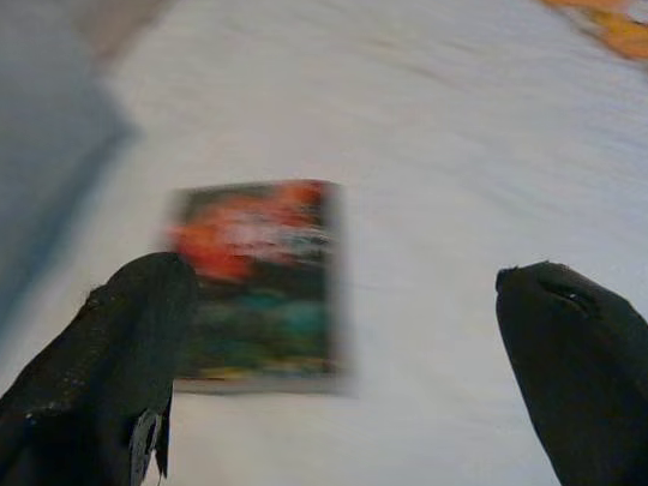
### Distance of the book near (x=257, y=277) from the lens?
36.1 centimetres

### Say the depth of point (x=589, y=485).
7.3 centimetres

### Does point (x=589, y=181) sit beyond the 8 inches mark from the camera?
yes

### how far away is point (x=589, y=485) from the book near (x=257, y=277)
30.1 centimetres

